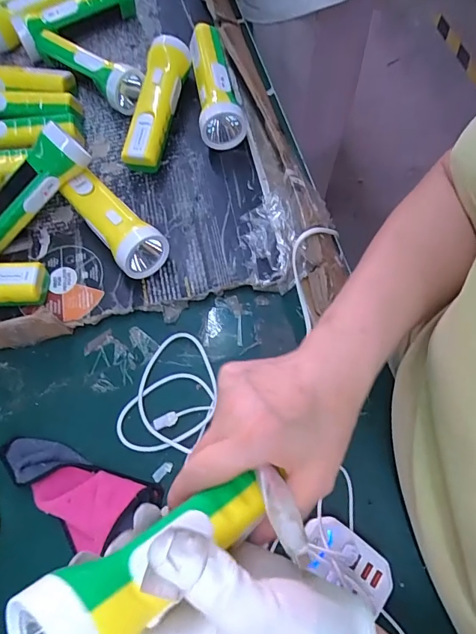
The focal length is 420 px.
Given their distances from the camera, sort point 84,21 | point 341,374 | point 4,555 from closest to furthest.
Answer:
point 341,374, point 4,555, point 84,21

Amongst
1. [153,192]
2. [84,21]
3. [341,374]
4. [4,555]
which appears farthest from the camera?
[84,21]

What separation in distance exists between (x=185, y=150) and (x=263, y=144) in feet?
0.313

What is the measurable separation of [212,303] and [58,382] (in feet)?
0.573

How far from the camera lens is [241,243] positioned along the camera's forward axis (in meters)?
0.457

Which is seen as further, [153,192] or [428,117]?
[428,117]

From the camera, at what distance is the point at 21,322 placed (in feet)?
1.312

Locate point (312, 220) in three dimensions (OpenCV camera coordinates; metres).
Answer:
(0.074, -0.097, 0.422)

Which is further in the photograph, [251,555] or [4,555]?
[4,555]

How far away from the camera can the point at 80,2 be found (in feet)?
1.852

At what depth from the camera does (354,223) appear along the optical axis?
1524mm

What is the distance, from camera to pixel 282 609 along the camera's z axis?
0.184 metres

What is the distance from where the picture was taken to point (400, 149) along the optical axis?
4.624ft

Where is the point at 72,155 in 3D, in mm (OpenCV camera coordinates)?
(-172, -168, 439)

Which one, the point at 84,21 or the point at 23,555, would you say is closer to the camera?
the point at 23,555

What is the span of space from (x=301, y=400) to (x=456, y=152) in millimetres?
219

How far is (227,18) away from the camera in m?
0.575

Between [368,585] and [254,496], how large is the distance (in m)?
0.148

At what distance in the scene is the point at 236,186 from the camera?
483mm

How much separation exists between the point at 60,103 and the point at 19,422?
37.2 cm

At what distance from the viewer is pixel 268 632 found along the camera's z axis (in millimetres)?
181

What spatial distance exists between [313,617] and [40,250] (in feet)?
1.444

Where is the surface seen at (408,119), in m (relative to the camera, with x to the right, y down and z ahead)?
(0.574, -0.664, 1.423)
